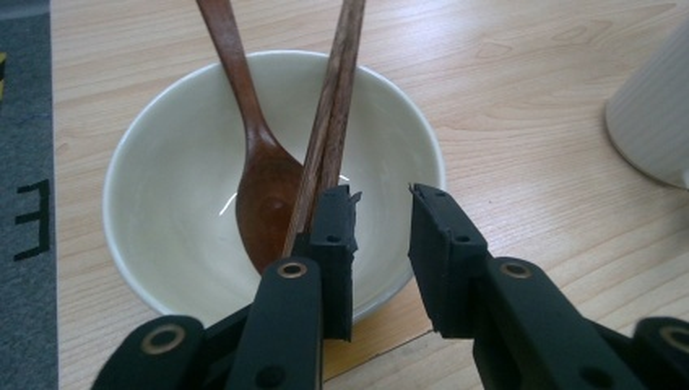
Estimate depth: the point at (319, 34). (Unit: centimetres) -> 26.5 cm
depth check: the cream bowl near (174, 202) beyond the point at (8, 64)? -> No
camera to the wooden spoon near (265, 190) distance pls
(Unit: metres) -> 0.153 m
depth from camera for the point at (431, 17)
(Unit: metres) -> 0.280 m
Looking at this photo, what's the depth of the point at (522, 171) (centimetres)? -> 21.4 cm
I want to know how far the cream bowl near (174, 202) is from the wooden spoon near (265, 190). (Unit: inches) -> 1.5 in
